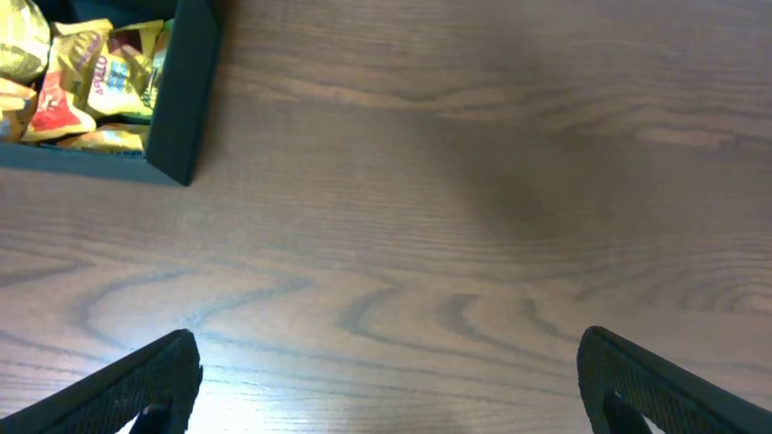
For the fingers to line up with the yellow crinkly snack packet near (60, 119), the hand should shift 27.9 cm to the left.
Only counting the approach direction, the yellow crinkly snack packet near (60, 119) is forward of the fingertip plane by 26.4 cm.
